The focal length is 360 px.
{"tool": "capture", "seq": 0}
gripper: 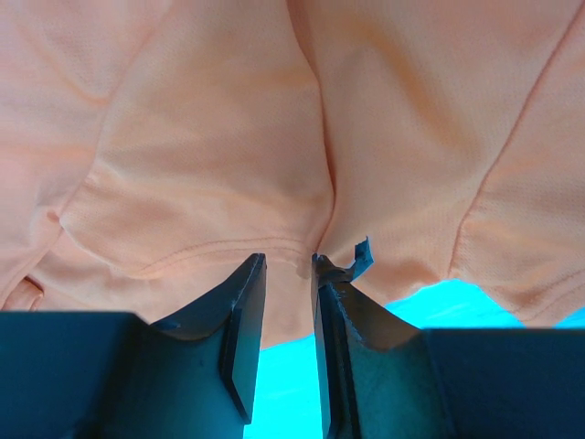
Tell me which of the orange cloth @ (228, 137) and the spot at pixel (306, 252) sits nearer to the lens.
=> The orange cloth @ (228, 137).
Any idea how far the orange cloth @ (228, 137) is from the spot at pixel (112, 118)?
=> 6.3 centimeters.
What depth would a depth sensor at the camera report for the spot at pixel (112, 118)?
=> 17.9 centimeters.
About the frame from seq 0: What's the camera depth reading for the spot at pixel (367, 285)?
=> 17.7 centimeters.
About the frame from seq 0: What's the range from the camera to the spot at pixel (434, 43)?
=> 12.2 centimeters.
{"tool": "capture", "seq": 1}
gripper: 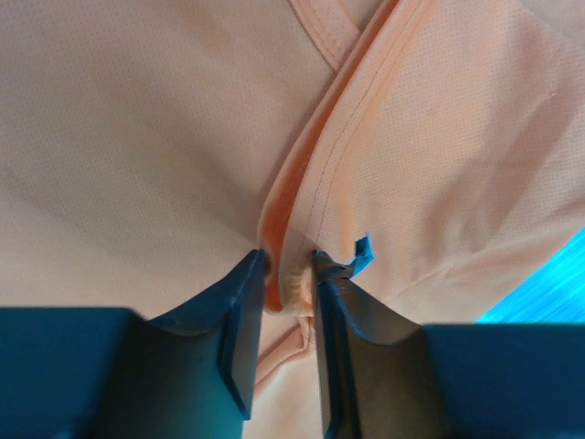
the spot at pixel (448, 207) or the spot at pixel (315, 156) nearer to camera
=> The spot at pixel (315, 156).
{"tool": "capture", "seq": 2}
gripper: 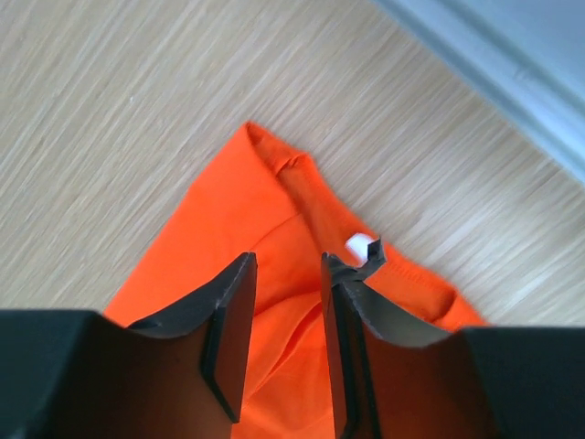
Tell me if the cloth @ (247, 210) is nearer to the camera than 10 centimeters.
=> No.
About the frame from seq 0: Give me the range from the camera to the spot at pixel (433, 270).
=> 16.9 centimeters.
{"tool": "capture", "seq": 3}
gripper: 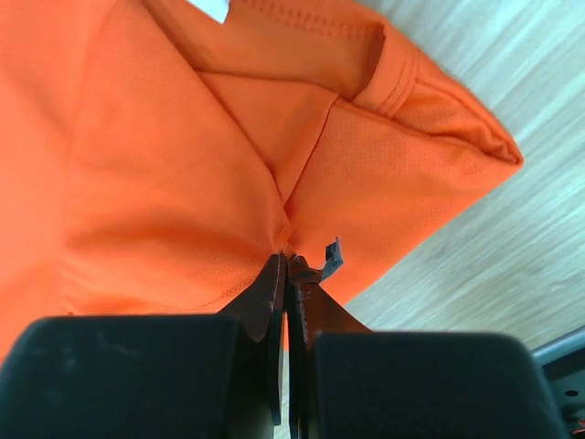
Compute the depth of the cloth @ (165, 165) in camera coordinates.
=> 16.2 centimeters.
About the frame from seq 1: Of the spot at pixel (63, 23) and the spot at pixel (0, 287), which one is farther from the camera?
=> The spot at pixel (0, 287).
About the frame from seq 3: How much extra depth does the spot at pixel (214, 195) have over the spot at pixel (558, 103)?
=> 4.2 centimeters.
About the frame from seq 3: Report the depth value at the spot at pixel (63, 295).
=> 22.7 centimeters.
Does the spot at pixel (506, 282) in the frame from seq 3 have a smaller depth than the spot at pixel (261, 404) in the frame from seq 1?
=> Yes.
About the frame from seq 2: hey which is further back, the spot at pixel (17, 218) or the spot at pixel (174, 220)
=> The spot at pixel (17, 218).
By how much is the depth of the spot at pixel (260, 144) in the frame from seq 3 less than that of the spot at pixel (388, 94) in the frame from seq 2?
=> 9.7 centimeters.
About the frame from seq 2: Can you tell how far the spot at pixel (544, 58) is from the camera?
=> 21.9 centimeters.
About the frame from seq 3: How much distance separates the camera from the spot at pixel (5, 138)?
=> 17.5 centimeters.
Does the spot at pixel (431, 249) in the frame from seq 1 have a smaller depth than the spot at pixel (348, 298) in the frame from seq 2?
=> No.
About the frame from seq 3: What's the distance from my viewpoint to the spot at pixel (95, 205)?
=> 18.0 centimeters.
